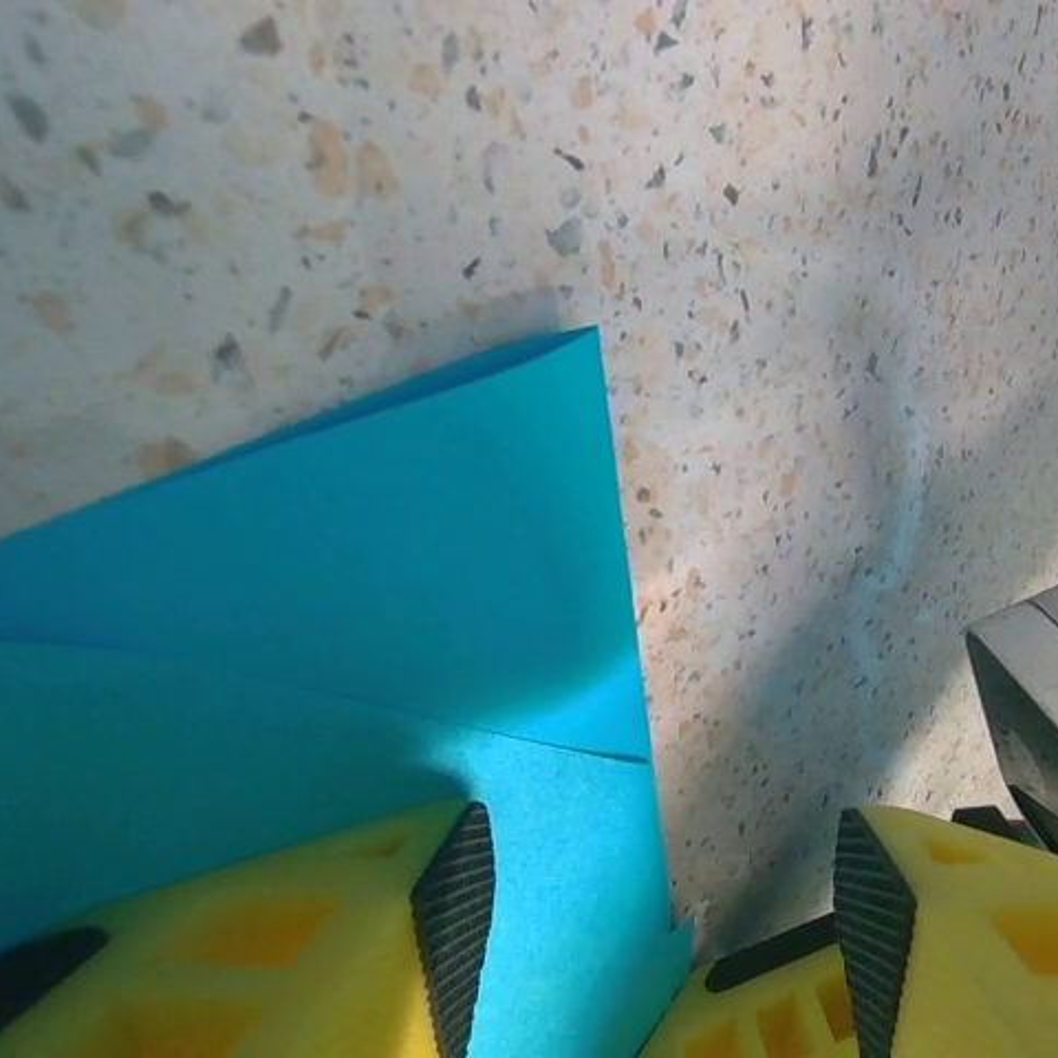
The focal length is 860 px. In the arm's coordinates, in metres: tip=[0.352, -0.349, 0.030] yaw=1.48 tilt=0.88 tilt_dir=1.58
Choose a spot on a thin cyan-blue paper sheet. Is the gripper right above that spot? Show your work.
Thin cyan-blue paper sheet: at (382, 594)
Where the gripper would land: (551, 776)
Gap right in the picture ≈ -0.019 m
Gap up in the picture ≈ 0.032 m
Picture right, in the arm's axes = (cos(yaw), sin(yaw)) = (cos(1.48), sin(1.48)) = (0.091, 0.996)
Picture up, in the arm's axes = (-sin(yaw), cos(yaw)) = (-0.996, 0.091)
Move = gap right × picture right + gap up × picture up = -0.019 × (0.091, 0.996) + 0.032 × (-0.996, 0.091) = (-0.034, -0.016) m
Target = tip + move = (0.352, -0.349) + (-0.034, -0.016) = (0.318, -0.365) m
Distance to move = √((-0.034)² + (-0.016)²) = 0.038 m
Lined up (within 0.02 m)? 0.038 ≥ 0.02, so no
